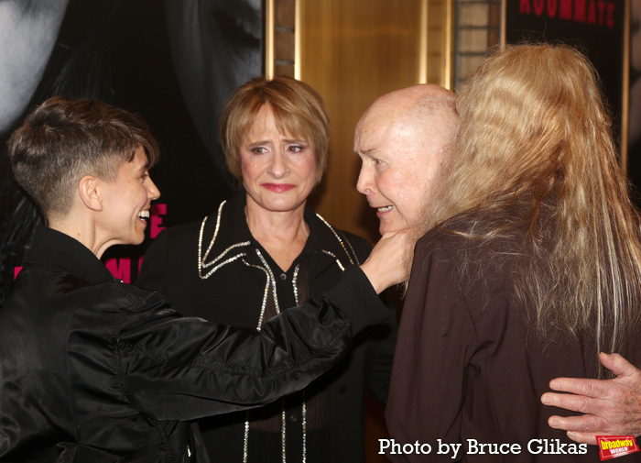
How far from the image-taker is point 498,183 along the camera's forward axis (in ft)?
4.58

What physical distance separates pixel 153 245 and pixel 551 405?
1.58 m

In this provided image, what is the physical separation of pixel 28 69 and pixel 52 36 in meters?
0.16

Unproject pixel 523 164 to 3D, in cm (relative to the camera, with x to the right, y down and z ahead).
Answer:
(45, -15, 138)

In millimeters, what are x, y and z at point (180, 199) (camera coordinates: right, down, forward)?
(-638, -147, 2832)

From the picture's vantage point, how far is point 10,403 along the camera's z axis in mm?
1441

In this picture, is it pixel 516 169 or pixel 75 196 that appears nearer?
pixel 516 169

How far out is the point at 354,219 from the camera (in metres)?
3.57

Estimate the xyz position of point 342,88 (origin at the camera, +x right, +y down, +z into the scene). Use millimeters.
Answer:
(124, -787, 3414)

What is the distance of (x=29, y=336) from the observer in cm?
142

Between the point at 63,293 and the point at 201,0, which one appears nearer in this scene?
the point at 63,293

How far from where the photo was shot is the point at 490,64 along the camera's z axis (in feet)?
4.84

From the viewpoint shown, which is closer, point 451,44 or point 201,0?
point 201,0

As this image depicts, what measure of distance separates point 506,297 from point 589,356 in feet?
0.81

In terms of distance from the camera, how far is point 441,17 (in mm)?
3758

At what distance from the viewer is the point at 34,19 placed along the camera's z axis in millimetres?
2238

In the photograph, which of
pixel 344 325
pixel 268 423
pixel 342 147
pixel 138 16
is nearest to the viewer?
pixel 344 325

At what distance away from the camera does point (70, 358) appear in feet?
4.60

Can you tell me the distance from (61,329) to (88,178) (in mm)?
454

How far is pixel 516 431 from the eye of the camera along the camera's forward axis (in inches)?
51.7

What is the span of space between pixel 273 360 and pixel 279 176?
101 cm

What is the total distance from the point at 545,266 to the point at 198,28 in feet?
6.80

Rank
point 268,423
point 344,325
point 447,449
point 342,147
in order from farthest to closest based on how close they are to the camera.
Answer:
point 342,147 > point 268,423 > point 344,325 > point 447,449
